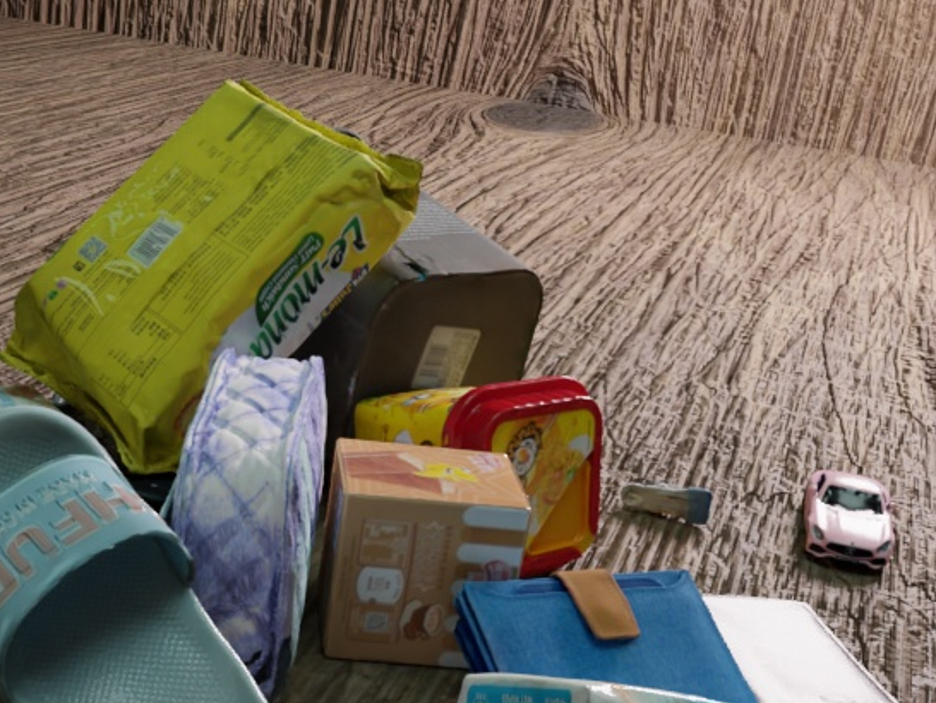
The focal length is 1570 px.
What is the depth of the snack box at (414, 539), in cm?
82.1
